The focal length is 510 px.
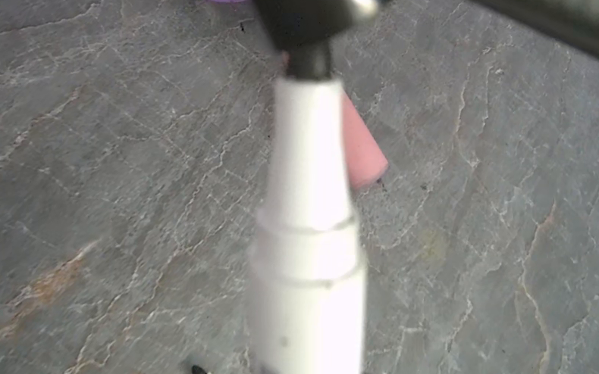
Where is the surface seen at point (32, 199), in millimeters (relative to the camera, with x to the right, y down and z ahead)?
(-113, 4, 216)

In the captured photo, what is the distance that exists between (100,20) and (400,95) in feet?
0.628

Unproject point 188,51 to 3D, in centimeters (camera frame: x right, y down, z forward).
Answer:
(-6.1, -7.1, 27.3)

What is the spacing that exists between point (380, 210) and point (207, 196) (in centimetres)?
10.4

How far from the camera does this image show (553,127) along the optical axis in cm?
40.7

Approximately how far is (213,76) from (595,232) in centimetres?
30.0

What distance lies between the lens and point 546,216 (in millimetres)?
368

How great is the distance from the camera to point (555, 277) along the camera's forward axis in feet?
1.154

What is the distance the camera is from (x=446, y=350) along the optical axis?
0.959 ft

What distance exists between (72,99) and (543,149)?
13.03 inches

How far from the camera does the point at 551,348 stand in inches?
12.98

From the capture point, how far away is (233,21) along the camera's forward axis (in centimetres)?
29.4

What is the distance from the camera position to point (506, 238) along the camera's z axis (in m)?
0.342

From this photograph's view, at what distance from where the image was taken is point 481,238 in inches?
13.06

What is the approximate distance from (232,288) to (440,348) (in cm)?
12.3

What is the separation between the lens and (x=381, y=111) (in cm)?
32.6

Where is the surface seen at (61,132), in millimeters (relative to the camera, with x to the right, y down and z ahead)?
(-108, -24, 229)
